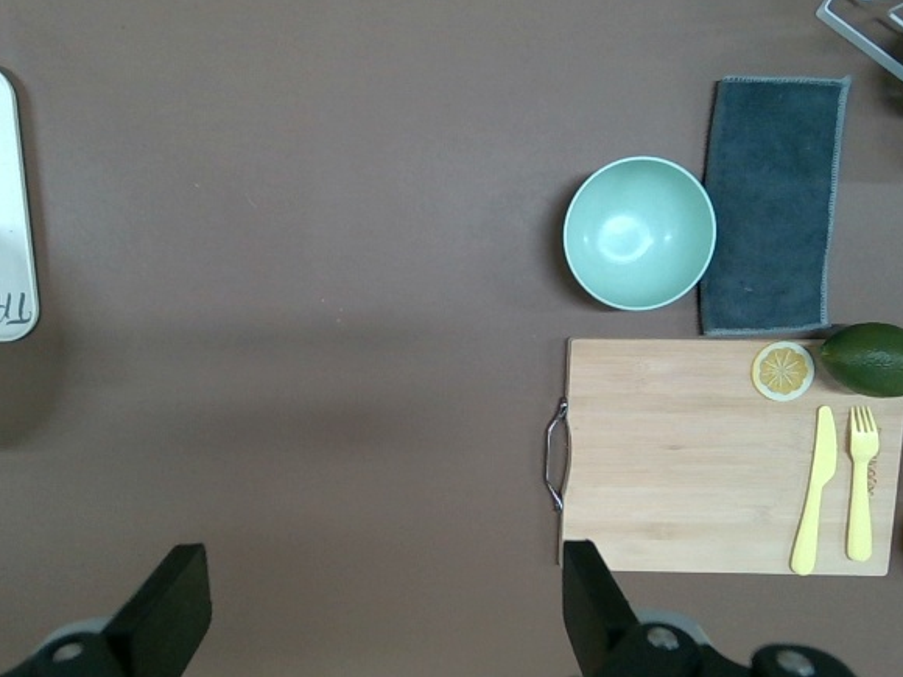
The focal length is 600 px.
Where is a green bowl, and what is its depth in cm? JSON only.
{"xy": [639, 229], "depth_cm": 56.5}
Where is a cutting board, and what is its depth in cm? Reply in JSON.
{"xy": [688, 477], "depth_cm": 59.3}
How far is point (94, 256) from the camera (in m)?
0.590
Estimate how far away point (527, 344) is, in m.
0.591
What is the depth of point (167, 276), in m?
0.591
